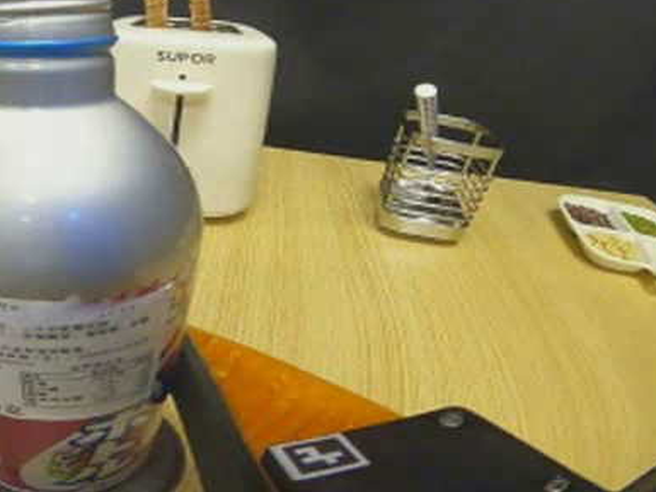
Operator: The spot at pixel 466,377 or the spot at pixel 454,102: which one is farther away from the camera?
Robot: spot at pixel 454,102
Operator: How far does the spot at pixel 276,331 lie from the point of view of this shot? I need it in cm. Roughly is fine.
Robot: 29
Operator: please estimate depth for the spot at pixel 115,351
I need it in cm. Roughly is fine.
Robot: 10
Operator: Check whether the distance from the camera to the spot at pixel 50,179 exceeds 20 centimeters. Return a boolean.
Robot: False
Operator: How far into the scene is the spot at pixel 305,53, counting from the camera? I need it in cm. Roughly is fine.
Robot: 70
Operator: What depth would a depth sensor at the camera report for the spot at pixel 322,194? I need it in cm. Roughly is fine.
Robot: 47
